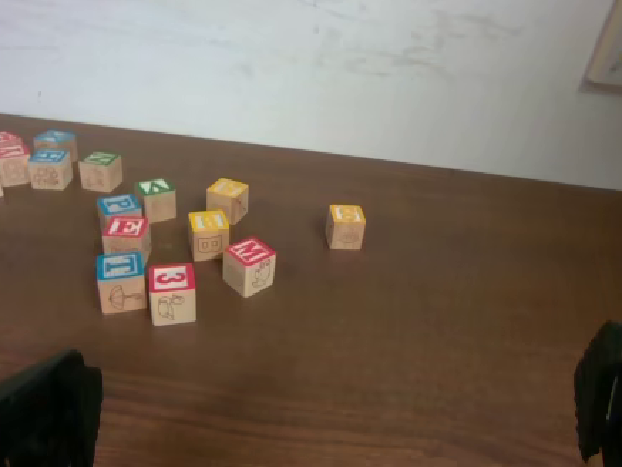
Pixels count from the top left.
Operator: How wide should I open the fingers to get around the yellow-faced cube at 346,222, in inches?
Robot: 1.4
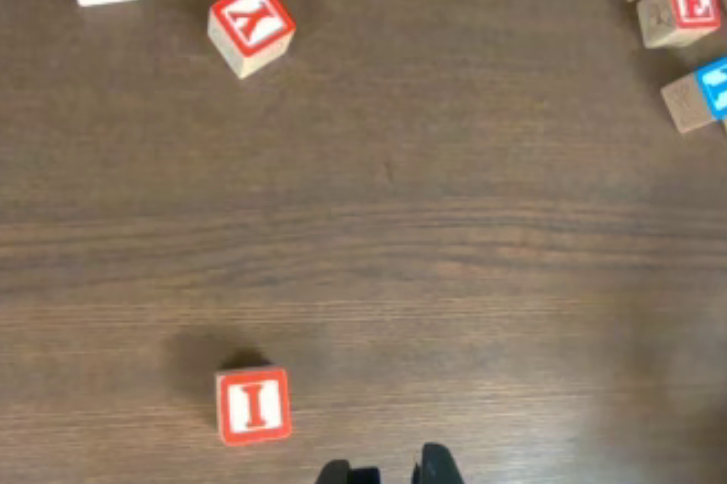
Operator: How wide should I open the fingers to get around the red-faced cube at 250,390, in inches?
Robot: 1.2
